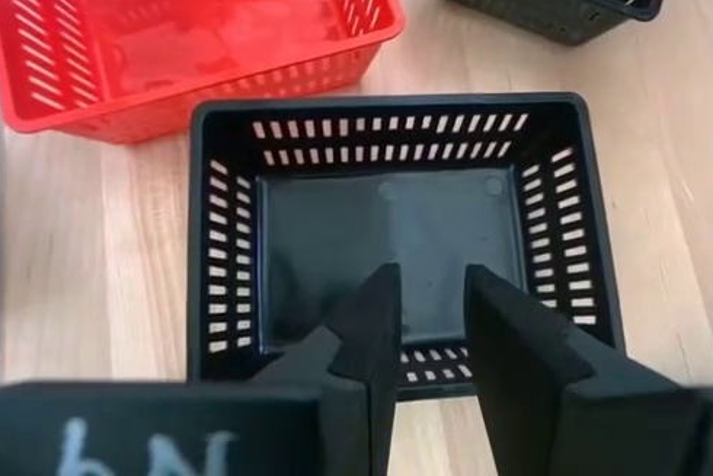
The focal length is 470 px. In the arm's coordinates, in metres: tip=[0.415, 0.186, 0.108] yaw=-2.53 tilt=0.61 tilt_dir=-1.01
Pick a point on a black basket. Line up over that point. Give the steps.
Black basket: at (406, 229)
Going straight down, the gripper lands at: (403, 317)
Offset right in the image ≈ 0.001 m
Offset up in the image ≈ 0.042 m
Image right, in the arm's axes = (cos(yaw), sin(yaw)) = (cos(-2.53), sin(-2.53)) = (-0.819, -0.574)
Image up, in the arm's axes = (-sin(yaw), cos(yaw)) = (0.574, -0.819)
Move = offset right * image right + offset up * image up = 0.001 * (-0.819, -0.574) + 0.042 * (0.574, -0.819) = (0.023, -0.035) m
Target = tip + move = (0.415, 0.186) + (0.023, -0.035) = (0.438, 0.151) m
Distance to move = sqrt(0.023^2 + (-0.035)^2) = 0.042 m
Lined up before moving (within 0.02 m)? 0.042 >= 0.02, so no
